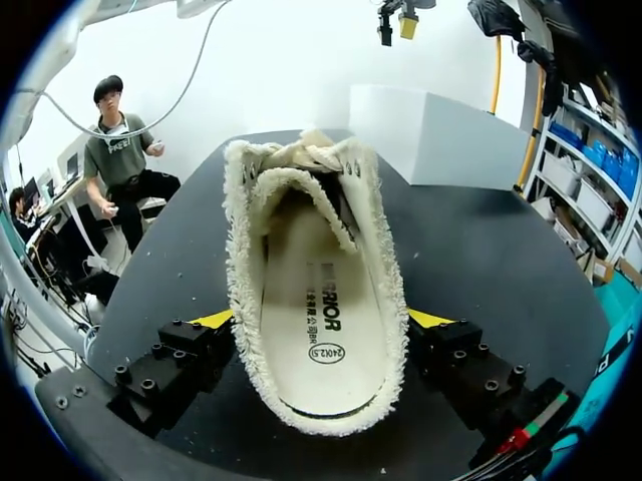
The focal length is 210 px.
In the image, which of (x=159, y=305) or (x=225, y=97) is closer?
(x=159, y=305)

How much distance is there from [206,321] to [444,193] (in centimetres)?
32.3

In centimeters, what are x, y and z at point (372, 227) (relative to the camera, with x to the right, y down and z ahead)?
(2.3, -0.5, 9.5)

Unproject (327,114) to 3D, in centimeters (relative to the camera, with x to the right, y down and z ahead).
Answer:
(3.4, -83.4, 126.2)

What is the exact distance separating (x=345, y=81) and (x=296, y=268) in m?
1.435

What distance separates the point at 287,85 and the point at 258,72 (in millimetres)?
217

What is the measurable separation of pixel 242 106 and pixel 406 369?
1.523 metres

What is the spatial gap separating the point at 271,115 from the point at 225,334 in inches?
57.24

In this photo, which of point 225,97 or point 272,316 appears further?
point 225,97

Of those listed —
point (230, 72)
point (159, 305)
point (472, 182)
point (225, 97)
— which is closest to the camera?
point (159, 305)

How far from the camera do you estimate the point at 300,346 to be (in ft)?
0.307

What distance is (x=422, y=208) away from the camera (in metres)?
0.242

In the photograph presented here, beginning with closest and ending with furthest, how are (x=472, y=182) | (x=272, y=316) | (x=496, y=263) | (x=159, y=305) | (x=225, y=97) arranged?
(x=272, y=316)
(x=159, y=305)
(x=496, y=263)
(x=472, y=182)
(x=225, y=97)

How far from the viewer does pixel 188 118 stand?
3.608 feet

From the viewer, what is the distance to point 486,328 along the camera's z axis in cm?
11.8

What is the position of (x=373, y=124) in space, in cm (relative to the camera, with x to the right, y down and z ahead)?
(10.6, -23.5, 38.5)

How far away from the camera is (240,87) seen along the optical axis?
1.041 metres

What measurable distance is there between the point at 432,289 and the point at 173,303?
0.213m

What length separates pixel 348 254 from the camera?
0.132 m

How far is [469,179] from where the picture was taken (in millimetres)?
288

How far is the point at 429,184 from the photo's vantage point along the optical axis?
0.289 metres

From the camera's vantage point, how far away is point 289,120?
1262 millimetres
